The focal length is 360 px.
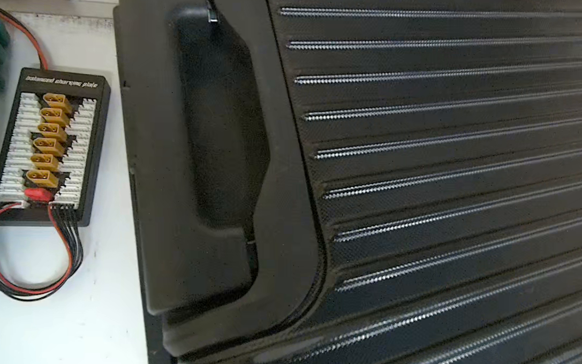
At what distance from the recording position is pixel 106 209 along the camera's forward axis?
0.364 m

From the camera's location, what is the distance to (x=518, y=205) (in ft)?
0.568

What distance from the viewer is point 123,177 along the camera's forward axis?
377 millimetres

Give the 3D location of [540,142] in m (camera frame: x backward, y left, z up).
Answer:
(-0.190, -0.148, 0.022)

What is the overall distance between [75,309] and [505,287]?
13.06 inches

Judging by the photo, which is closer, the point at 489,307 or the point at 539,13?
the point at 489,307

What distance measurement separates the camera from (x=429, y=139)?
18.0 centimetres

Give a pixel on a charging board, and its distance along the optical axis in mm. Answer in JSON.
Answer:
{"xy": [50, 143], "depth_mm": 360}

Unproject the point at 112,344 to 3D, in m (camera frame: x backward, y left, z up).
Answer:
(-0.325, 0.143, -0.127)

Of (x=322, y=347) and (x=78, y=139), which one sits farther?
(x=78, y=139)

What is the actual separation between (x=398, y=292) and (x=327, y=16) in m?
0.140

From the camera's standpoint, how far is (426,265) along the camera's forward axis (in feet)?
0.512

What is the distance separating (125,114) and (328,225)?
106 mm

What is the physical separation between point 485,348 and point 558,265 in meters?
0.063

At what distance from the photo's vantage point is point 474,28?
0.701ft

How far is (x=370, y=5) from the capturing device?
0.674 feet

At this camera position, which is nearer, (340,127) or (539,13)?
(340,127)

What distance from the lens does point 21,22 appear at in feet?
1.379
